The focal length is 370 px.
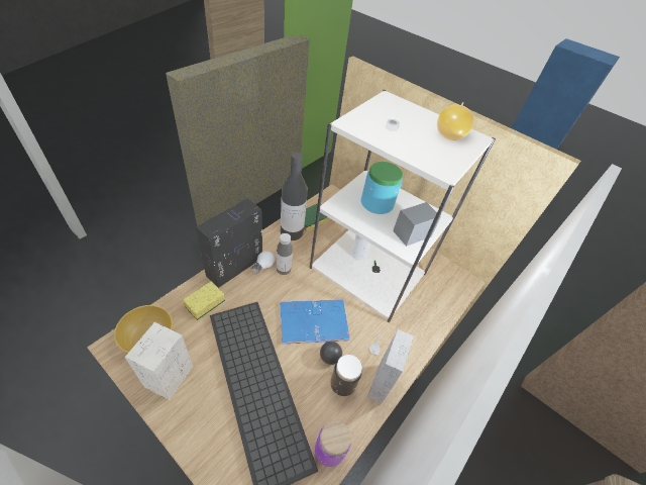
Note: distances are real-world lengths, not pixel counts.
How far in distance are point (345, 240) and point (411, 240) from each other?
35.1 centimetres

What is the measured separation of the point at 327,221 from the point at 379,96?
49.5cm

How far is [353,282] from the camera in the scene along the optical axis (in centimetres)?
110.3

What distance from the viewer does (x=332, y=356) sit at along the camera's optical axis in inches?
35.56

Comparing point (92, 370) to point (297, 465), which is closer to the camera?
point (297, 465)

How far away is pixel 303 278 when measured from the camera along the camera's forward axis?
1.109 meters

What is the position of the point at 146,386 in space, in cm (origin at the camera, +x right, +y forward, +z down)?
(-39.5, 84.0, 32.3)

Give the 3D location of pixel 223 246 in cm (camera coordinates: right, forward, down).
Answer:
(-25.4, 95.8, 0.9)

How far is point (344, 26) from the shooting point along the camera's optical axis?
2.174 metres

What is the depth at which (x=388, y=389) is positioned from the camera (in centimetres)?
82.7

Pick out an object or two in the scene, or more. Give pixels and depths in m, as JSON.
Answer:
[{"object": "keyboard", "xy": [261, 399], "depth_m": 0.853}, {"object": "book", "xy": [313, 321], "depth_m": 1.004}, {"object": "jar", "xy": [382, 187], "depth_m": 0.891}, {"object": "bowl", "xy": [139, 324], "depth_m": 0.946}]

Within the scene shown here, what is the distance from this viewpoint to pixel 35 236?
2.029 meters

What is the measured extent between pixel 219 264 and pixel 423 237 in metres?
0.528

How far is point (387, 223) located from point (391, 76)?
0.417 m

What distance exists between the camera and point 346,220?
93.1cm

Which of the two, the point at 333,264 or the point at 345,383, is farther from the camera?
the point at 333,264

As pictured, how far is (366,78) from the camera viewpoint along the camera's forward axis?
3.519ft

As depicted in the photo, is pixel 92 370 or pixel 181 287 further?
pixel 92 370
